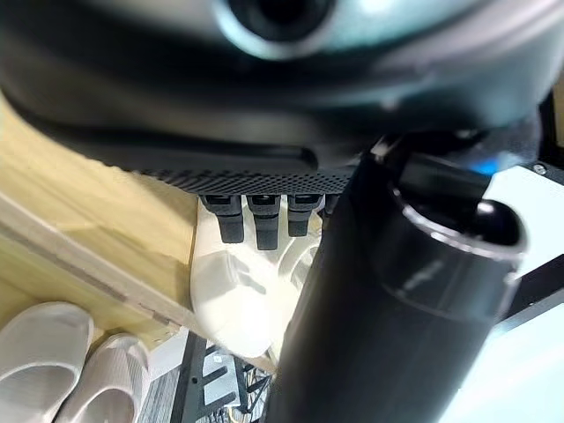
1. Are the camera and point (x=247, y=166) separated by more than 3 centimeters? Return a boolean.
True
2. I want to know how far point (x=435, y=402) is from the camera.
6.4 centimeters.
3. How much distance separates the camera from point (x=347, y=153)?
6.2 centimeters.
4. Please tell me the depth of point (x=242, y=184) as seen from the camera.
8.5 centimeters.
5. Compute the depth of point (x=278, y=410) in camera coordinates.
7.9 centimeters.
